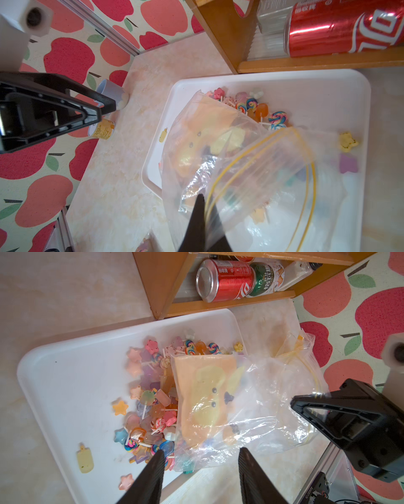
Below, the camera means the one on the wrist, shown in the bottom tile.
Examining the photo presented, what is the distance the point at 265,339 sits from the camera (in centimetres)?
41.3

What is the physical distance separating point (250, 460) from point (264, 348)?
1.257 feet

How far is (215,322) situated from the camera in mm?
327

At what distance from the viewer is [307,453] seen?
459 mm

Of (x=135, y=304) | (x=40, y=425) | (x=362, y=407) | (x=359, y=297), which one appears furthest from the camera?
(x=359, y=297)

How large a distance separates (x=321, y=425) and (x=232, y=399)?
4.37 inches

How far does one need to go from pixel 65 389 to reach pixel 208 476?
0.938 ft

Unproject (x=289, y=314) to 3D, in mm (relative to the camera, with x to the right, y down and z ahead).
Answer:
(312, -196, 486)

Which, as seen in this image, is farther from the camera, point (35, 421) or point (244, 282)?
point (244, 282)

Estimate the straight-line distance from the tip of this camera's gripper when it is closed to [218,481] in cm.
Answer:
26.0

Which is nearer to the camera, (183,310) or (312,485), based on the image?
(183,310)

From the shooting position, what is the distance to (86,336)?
0.686 ft

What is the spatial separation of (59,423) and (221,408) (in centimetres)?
22.1

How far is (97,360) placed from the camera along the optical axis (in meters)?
0.215

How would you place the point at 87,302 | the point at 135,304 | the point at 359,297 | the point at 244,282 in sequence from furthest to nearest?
the point at 359,297 > the point at 244,282 > the point at 135,304 > the point at 87,302

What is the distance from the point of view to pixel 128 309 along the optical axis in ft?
0.807

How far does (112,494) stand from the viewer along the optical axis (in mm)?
208

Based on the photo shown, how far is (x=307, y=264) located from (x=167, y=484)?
1.810 feet

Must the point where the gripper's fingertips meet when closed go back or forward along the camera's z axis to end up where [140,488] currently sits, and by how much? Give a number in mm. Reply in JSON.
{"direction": "back", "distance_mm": 31}

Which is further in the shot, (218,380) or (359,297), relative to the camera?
(359,297)

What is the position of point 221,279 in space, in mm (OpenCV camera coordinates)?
(39, -158, 246)

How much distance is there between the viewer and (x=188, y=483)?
26.7cm

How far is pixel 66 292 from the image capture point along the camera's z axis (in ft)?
0.683

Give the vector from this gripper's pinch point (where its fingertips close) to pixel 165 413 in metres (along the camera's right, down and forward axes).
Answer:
(-0.053, 0.005, 0.128)

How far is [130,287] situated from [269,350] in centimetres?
37.8

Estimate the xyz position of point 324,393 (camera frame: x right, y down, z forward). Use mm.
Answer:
(170, 24, 191)

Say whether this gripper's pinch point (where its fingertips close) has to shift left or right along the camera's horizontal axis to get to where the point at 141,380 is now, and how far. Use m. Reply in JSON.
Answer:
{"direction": "left", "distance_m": 0.097}
